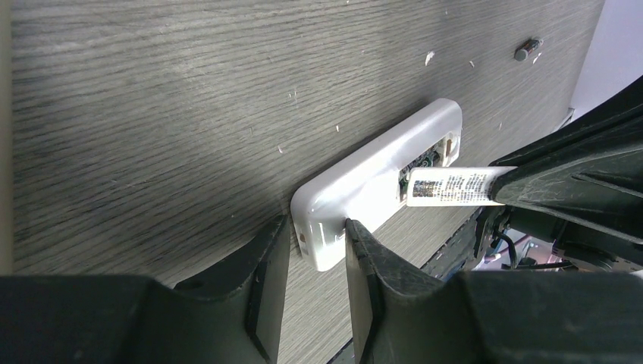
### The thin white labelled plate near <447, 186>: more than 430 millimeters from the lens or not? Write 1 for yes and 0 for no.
0

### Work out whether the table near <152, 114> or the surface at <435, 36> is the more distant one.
the surface at <435, 36>

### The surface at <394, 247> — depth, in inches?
9.8 inches

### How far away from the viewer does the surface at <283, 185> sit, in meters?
0.145 meters

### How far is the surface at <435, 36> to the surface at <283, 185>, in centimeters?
13.0 centimeters

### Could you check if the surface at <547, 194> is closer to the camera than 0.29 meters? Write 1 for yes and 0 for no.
1

